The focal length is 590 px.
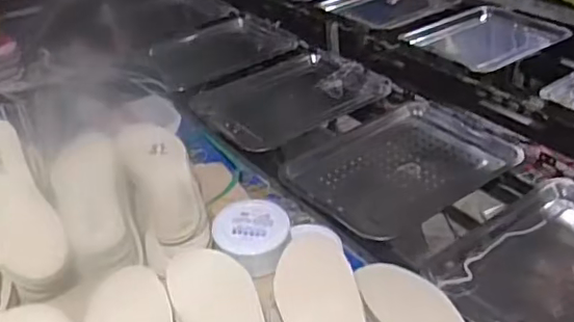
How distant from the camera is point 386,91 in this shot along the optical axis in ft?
4.016

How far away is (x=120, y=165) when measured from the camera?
2.694 ft

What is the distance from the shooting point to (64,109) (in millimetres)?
968

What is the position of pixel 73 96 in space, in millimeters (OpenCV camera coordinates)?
(-364, -111, 1007)

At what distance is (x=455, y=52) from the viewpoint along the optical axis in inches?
106.49

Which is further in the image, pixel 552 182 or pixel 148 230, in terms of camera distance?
pixel 552 182

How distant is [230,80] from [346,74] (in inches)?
10.18

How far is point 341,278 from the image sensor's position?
0.634 m

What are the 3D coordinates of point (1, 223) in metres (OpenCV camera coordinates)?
(-0.357, 0.079, 0.741)

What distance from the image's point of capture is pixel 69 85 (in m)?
1.041

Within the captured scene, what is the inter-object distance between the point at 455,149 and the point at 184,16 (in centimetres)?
125.6

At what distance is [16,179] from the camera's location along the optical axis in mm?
778

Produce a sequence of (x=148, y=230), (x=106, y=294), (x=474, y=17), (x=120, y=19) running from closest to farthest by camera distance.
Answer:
(x=106, y=294) < (x=148, y=230) < (x=474, y=17) < (x=120, y=19)

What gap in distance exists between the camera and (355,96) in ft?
4.136

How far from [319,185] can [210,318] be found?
0.417m

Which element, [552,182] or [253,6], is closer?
[552,182]

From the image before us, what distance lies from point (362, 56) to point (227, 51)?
337mm

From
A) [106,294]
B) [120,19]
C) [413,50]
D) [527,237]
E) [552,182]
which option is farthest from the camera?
[120,19]

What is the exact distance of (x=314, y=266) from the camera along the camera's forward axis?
0.648m

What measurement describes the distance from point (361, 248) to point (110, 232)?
360 millimetres

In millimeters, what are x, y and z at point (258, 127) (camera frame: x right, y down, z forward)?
(-67, -79, 1387)

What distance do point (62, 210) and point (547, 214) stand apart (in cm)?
72.4

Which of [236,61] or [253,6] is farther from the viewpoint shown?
[253,6]
